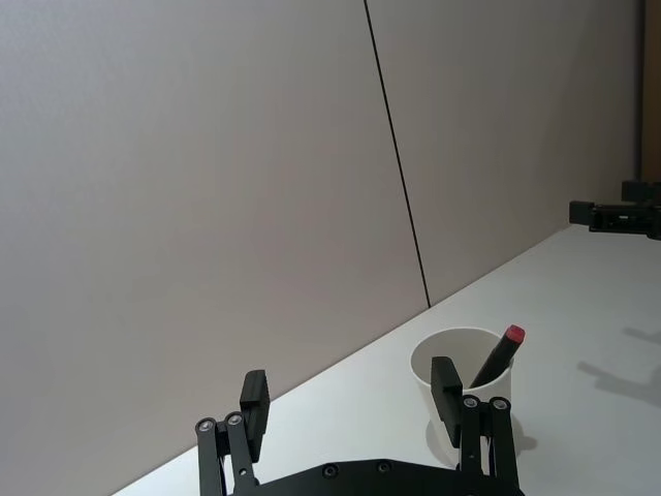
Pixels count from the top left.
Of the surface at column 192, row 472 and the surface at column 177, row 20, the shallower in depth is the surface at column 177, row 20.
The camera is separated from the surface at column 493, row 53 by 60 cm.
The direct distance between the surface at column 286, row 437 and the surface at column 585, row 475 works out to 30 cm.
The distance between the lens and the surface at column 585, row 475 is 35 cm.
